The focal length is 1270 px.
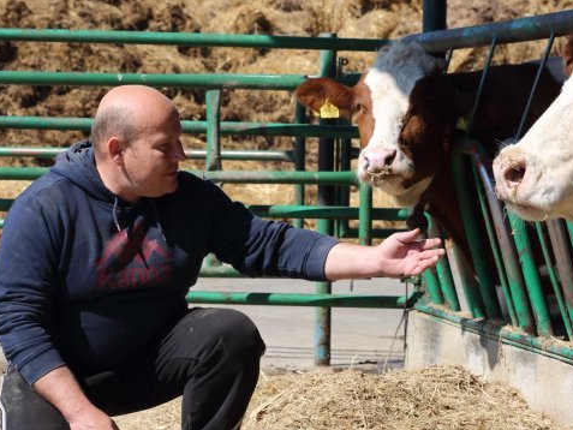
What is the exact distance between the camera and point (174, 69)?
17042 mm

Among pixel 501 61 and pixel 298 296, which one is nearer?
pixel 298 296

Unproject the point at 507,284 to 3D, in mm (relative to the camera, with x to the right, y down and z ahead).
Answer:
(901, 281, 5182)

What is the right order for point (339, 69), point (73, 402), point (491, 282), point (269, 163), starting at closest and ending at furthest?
point (73, 402) < point (491, 282) < point (339, 69) < point (269, 163)

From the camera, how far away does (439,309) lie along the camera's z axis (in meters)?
5.89

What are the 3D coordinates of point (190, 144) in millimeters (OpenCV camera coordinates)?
(-1270, -928, 16833)

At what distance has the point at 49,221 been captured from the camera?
384cm

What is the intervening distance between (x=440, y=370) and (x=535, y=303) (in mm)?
579

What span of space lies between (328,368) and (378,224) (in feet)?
22.1

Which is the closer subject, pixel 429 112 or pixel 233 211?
pixel 233 211

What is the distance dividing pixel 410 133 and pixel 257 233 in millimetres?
1468

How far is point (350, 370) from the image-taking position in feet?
16.9

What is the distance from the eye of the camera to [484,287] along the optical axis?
5381mm

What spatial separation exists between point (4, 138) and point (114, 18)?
242cm

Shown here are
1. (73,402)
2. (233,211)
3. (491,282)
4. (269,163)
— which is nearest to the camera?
(73,402)

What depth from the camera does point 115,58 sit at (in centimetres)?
1687

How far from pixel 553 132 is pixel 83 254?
147 centimetres

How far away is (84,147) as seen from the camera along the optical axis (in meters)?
4.21

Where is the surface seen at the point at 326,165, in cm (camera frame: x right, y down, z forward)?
(22, -28, 709)

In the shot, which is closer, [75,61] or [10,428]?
[10,428]

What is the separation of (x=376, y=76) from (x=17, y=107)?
11265 millimetres

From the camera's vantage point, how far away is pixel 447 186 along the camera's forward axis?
216 inches

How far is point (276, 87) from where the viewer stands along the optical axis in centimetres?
628
